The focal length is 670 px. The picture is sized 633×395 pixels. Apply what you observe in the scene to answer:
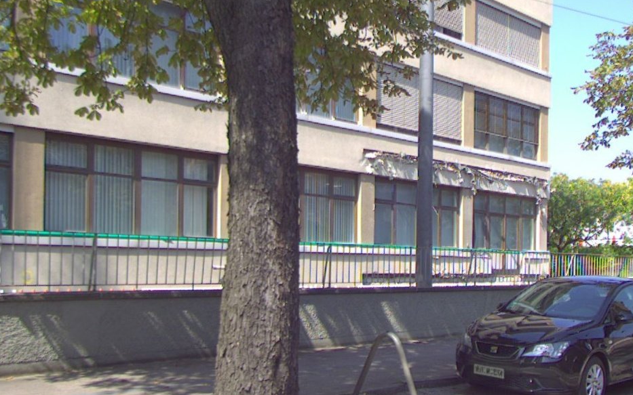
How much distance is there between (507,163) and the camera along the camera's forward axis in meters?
29.9

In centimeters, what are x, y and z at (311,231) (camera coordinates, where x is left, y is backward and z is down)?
(13, -2322, 114)

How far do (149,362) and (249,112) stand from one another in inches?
194

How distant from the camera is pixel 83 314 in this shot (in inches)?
333

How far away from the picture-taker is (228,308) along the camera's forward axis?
17.3ft

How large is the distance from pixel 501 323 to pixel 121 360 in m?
4.87

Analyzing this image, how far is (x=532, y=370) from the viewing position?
23.4 ft

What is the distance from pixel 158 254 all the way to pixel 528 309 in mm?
4954

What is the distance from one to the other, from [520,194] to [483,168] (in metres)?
3.12

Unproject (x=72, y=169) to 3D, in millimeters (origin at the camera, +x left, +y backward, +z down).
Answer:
(6361, -17973, -696)

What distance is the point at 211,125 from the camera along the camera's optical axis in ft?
66.8

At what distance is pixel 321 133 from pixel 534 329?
16.2 meters

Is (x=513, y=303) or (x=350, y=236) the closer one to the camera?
(x=513, y=303)

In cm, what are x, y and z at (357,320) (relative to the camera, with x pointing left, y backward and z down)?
(-72, -1145, 203)

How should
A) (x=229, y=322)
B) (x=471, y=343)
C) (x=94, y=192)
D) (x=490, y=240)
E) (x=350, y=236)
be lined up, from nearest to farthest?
(x=229, y=322)
(x=471, y=343)
(x=94, y=192)
(x=350, y=236)
(x=490, y=240)

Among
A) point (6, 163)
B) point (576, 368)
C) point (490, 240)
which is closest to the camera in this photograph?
point (576, 368)

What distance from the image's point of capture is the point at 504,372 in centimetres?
728

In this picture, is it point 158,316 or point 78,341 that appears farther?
point 158,316

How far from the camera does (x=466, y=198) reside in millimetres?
28054

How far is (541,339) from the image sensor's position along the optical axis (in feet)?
23.5

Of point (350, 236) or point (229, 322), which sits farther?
point (350, 236)

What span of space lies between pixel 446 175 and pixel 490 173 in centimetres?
297

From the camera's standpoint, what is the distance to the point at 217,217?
2049cm
